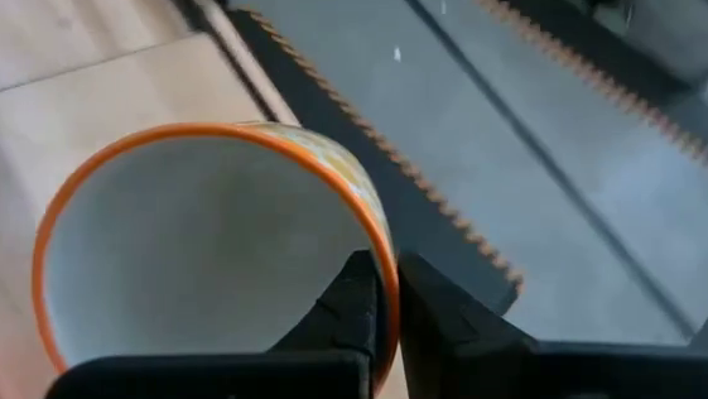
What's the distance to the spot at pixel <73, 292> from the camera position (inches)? 4.5 inches.
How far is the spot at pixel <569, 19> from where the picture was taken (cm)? 209.4 centimeters.
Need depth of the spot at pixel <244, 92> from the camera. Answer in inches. 15.0 inches.
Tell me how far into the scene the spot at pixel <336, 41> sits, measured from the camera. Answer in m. 1.616 meters.
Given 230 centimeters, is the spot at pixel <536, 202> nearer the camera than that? Yep.
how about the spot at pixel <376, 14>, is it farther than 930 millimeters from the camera Yep.
